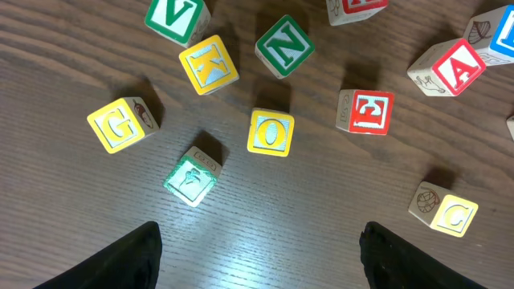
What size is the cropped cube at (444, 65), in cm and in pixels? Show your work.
True size ~ 3.8 cm
Edge pixels: (429, 49), (465, 88)
Size in pixels = sqrt((465 - 429)**2 + (88 - 49)**2) = 53 px
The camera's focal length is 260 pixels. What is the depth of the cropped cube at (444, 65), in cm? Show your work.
Distance from the camera = focal length * true size / size in pixels = 260 * 3.8 / 53 = 18.6 cm
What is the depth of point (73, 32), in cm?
19.3
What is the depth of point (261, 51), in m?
0.171
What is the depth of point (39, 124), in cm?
20.5
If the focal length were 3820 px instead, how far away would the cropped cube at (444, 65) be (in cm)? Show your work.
Distance from the camera = focal length * true size / size in pixels = 3820 * 3.8 / 53 = 273.9 cm
